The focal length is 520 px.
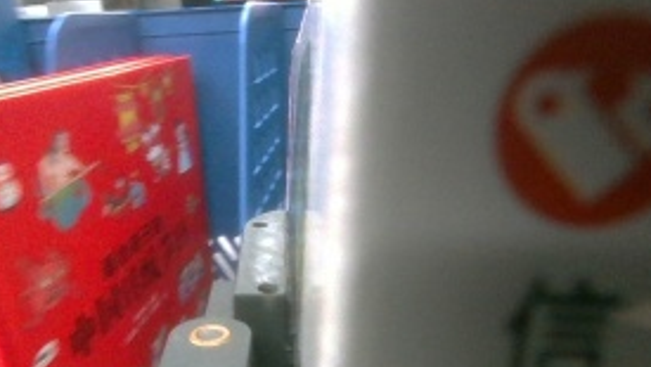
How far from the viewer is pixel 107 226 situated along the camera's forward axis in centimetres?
20.1

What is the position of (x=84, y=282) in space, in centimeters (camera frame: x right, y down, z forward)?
(-9.0, 3.7, 18.3)

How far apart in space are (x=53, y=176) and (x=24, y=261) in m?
0.031

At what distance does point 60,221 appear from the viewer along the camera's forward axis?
0.170 metres

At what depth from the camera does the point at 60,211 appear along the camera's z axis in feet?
0.559

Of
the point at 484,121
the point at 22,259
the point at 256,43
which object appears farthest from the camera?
the point at 256,43

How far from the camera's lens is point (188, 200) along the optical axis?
28.2 centimetres

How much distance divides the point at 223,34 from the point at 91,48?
74 millimetres

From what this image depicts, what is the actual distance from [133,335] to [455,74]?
0.216 metres

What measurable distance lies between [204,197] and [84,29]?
11.8 cm

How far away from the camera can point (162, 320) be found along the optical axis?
249 millimetres

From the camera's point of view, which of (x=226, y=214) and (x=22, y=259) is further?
(x=226, y=214)

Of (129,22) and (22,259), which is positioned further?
(129,22)

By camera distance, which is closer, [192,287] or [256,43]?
[256,43]

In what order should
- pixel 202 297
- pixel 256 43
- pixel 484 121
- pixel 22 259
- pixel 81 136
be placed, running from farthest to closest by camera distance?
pixel 202 297, pixel 256 43, pixel 81 136, pixel 22 259, pixel 484 121

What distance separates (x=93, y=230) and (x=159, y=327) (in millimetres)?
78

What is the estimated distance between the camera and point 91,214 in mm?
189

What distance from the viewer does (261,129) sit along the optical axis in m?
0.233

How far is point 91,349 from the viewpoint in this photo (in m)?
0.187

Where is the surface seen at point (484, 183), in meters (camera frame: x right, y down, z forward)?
(0.013, 0.000, 0.044)

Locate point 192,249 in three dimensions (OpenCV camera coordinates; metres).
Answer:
(-0.077, 0.038, 0.289)

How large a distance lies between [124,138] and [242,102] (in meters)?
0.053

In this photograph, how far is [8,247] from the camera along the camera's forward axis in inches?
5.74
